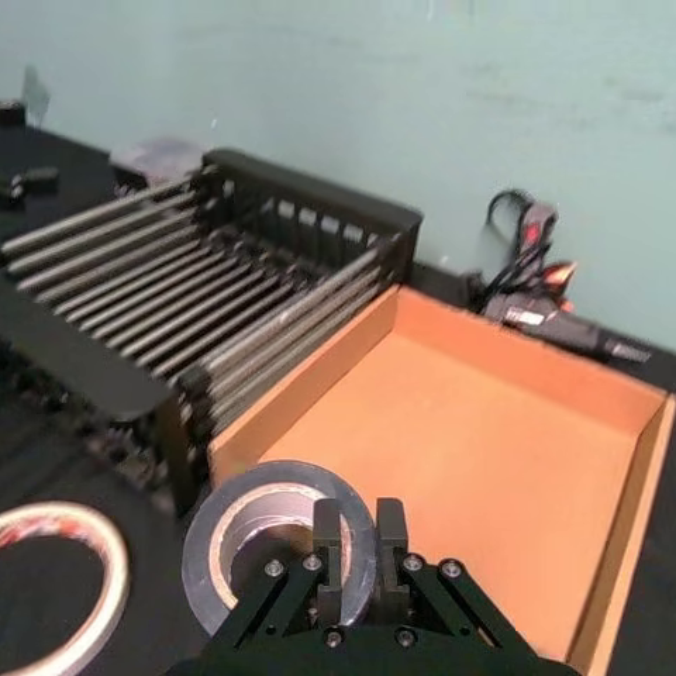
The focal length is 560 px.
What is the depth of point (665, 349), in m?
0.443
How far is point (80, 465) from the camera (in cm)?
32.4
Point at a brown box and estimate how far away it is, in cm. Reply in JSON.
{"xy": [518, 449], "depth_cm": 35.1}
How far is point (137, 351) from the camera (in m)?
0.394
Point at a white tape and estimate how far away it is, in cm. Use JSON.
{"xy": [64, 520], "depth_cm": 28.6}
